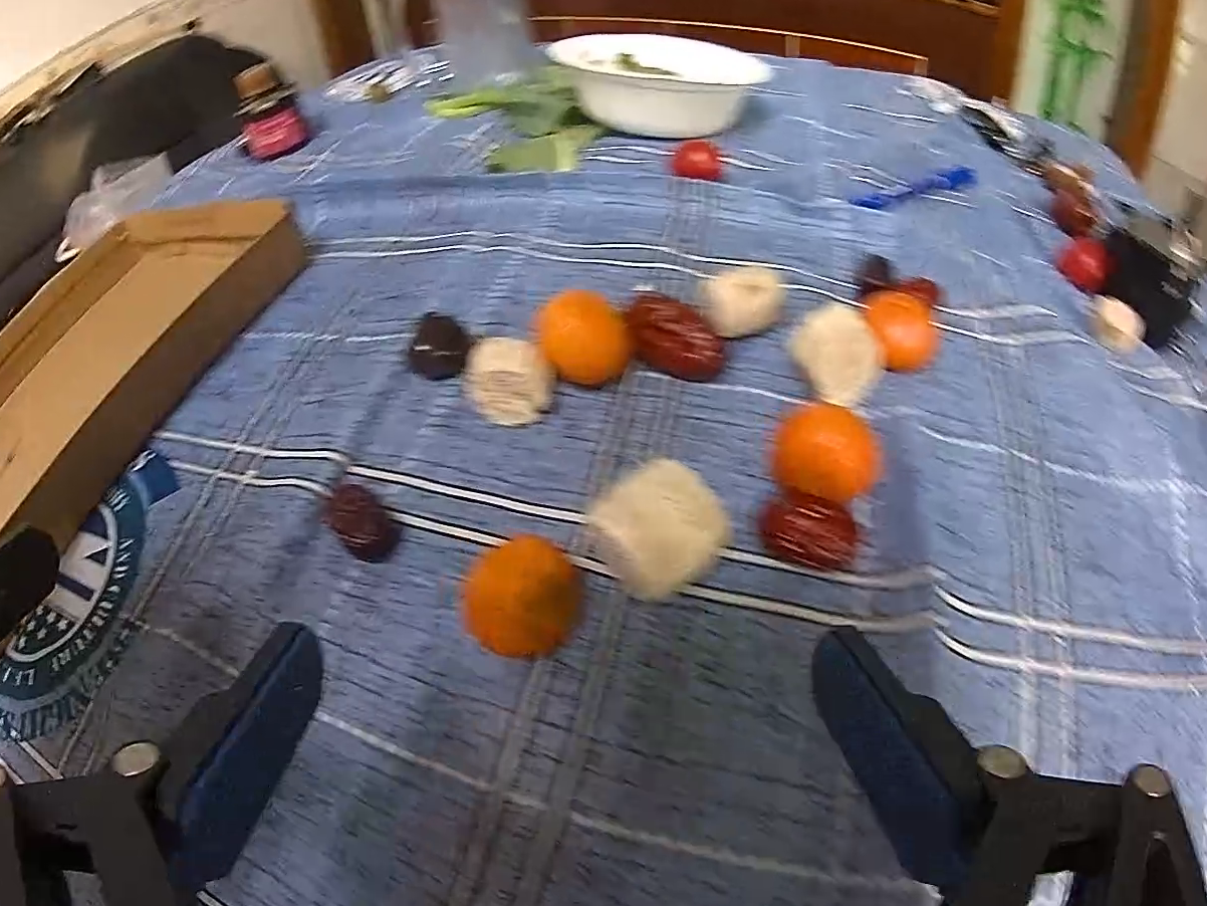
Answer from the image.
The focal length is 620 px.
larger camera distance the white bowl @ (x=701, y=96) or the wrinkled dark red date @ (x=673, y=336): white bowl
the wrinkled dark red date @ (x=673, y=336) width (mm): 27
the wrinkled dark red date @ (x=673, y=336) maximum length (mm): 40
